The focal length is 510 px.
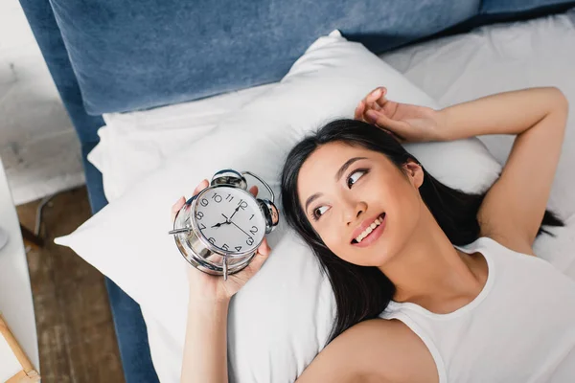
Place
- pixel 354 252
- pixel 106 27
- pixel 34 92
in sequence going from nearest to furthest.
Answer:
pixel 354 252 → pixel 106 27 → pixel 34 92

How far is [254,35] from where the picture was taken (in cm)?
123

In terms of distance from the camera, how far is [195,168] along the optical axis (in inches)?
40.6

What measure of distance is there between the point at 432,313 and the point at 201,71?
76 centimetres

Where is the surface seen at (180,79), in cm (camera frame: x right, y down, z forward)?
(-26, -27, 124)

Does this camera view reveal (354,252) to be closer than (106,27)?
Yes

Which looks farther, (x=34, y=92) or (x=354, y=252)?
(x=34, y=92)

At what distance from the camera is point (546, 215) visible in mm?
1190

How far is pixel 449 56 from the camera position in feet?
4.78

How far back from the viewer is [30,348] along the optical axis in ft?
3.31

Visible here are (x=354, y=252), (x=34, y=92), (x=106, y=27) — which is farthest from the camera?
(x=34, y=92)

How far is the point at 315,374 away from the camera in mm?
933

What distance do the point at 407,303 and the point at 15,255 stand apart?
83 centimetres

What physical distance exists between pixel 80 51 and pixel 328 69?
551 millimetres

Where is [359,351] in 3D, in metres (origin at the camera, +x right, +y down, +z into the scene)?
(0.13, 0.30, 0.96)

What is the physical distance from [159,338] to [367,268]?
45 centimetres

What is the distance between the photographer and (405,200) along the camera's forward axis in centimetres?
92

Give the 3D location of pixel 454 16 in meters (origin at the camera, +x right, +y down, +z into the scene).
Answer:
(0.47, -0.49, 1.45)

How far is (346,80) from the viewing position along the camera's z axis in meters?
1.16

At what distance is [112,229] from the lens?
1.00 m

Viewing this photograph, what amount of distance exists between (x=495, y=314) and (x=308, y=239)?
41cm

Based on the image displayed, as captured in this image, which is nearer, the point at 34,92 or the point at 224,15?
the point at 224,15

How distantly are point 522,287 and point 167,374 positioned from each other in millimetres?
742
